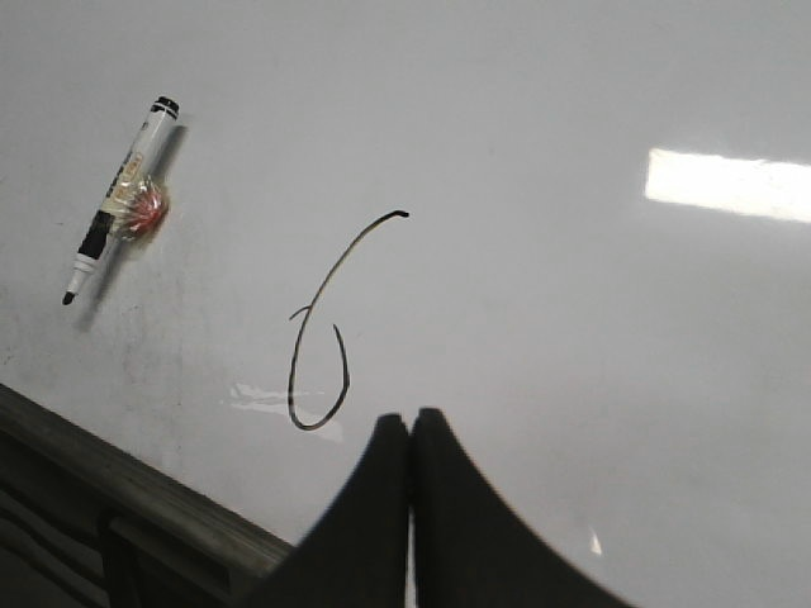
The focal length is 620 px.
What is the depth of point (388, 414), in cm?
28.4
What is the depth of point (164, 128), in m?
0.39
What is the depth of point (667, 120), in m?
0.28
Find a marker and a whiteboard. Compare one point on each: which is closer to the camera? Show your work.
Marker: at (140, 164), depth ~ 38.5 cm
Whiteboard: at (606, 338), depth ~ 25.5 cm
Comparison: 25.5 < 38.5
Closer: whiteboard
